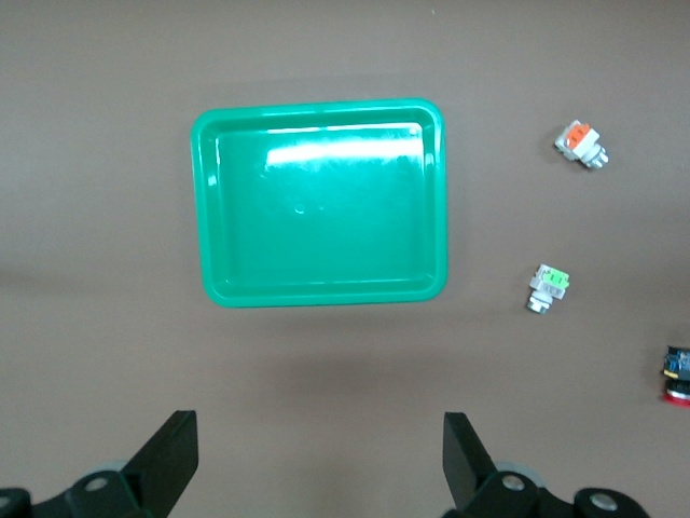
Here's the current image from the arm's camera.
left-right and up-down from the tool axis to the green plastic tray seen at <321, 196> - left 3 cm, up 12 cm
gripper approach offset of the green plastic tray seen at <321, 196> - 42 cm
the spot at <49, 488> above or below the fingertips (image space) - below
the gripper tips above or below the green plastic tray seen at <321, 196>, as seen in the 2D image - below
